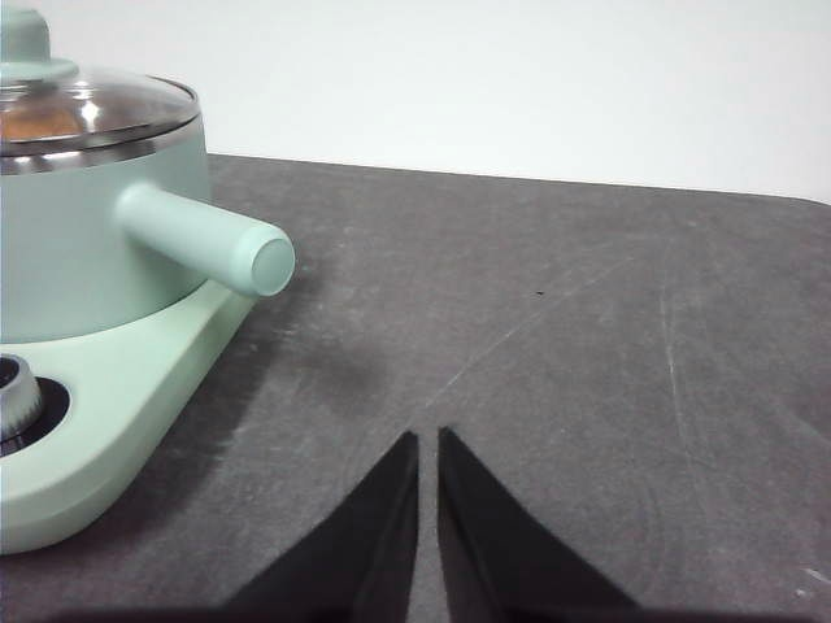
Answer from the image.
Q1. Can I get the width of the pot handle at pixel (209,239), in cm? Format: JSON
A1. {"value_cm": 2.8}

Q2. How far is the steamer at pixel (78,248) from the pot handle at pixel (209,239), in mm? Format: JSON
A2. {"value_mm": 70}

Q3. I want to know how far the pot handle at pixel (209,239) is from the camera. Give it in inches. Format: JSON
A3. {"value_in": 9.4}

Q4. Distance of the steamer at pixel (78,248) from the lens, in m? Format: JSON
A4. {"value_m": 0.262}

